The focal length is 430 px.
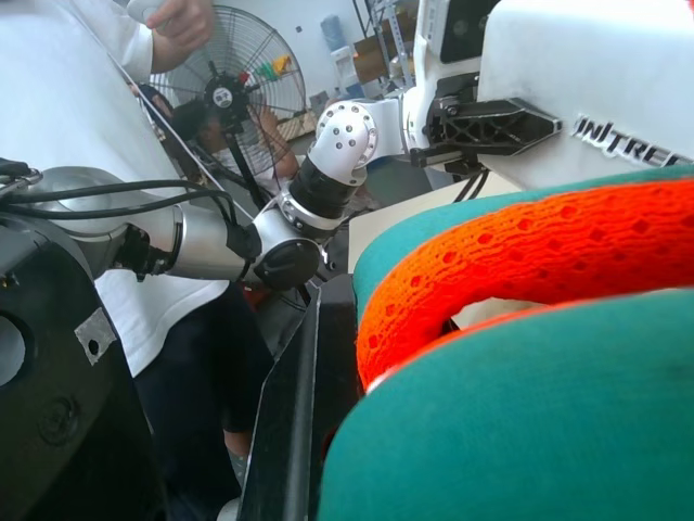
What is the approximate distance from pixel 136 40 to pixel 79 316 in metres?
0.594

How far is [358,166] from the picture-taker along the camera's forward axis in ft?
1.183

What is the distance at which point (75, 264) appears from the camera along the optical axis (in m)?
0.249

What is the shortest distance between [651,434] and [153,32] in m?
0.795

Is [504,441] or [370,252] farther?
[370,252]

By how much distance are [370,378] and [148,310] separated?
0.597 meters

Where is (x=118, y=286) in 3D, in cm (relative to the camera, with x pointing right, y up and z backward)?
(-29.7, -3.5, -56.8)

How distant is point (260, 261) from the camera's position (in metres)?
0.391

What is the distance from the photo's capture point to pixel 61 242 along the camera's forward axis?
9.63 inches

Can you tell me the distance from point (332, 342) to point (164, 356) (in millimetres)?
615

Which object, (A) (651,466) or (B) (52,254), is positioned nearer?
(A) (651,466)

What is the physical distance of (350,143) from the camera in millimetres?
348

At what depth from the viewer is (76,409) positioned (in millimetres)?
227

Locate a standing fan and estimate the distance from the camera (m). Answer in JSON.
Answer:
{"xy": [222, 98], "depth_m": 1.015}

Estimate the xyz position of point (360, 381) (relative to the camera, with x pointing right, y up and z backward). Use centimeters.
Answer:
(0.3, -1.9, -6.7)

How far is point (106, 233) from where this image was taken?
28.2 centimetres

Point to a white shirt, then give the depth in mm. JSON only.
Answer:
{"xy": [77, 130], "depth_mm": 509}

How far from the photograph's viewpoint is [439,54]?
8.54 inches
